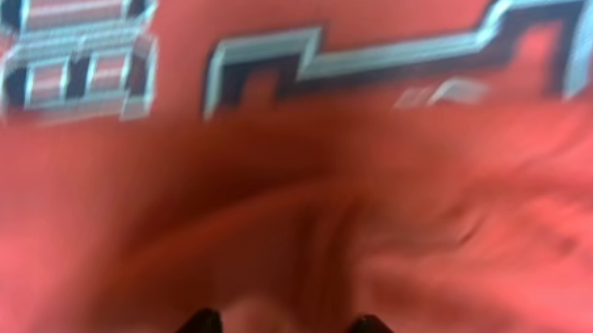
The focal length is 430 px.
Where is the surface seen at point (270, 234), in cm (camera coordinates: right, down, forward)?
(-0.7, 2.0, 12.3)

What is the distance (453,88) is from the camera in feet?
0.39

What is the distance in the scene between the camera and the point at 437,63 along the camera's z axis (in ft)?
0.38

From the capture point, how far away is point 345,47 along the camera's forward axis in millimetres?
118

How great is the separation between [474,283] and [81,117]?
0.415 feet

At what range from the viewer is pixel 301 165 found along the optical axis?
0.404 feet

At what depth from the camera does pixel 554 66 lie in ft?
0.38

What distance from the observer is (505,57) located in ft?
0.38

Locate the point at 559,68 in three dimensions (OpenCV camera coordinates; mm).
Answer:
(71, -26, 115)

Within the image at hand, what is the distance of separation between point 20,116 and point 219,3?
0.227 ft

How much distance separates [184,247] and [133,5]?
0.229ft

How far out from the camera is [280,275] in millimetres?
124

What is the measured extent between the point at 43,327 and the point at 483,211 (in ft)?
0.45

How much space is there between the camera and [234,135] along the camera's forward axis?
0.12m

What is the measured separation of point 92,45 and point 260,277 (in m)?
0.08

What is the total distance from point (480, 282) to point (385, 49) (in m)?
0.07

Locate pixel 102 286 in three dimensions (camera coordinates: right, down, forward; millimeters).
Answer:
(-59, 36, 127)

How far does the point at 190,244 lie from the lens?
0.408 ft
